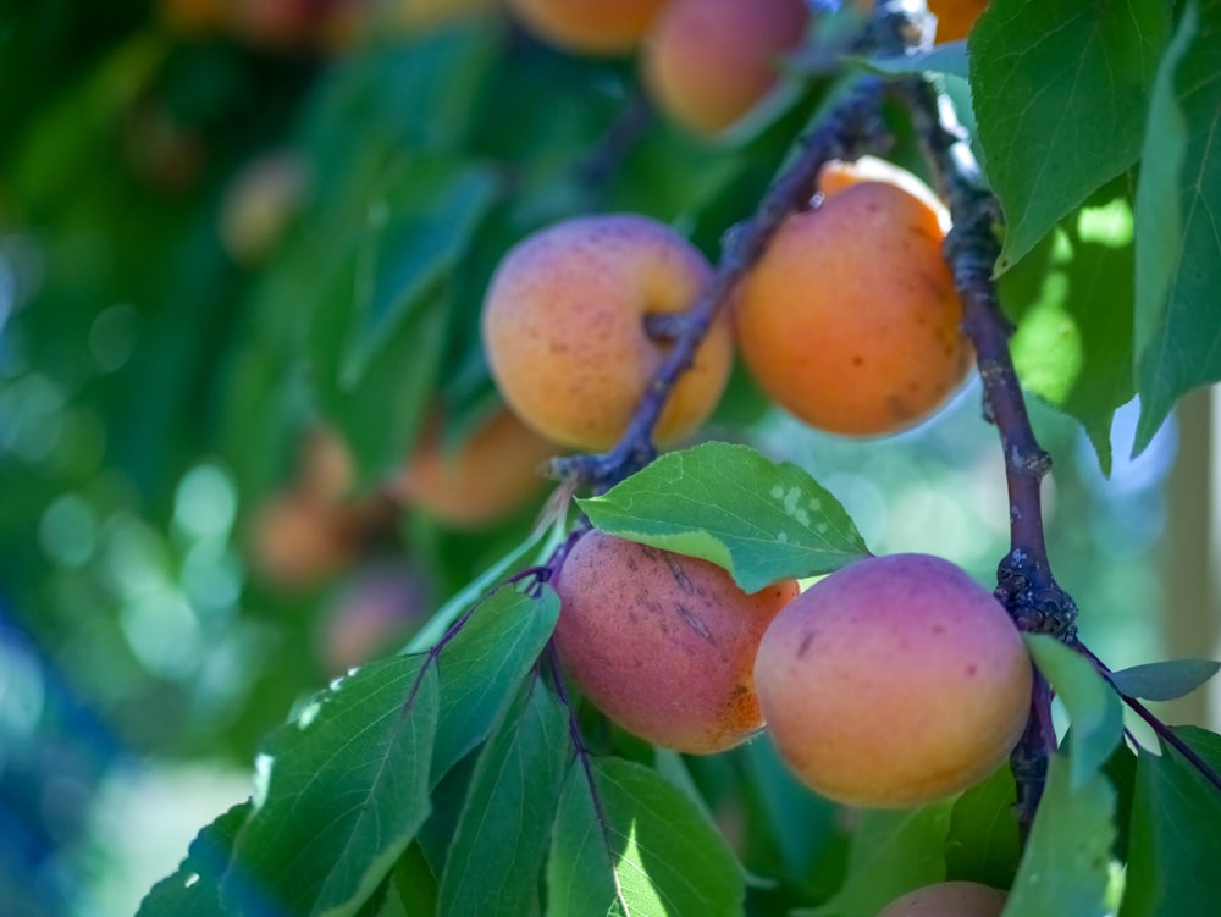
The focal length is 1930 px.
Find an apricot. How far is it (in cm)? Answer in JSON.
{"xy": [894, 681], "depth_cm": 32.0}
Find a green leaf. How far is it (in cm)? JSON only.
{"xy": [731, 513], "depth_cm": 35.6}
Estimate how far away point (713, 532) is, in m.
0.352
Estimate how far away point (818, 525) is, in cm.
35.5
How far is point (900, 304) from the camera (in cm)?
41.3
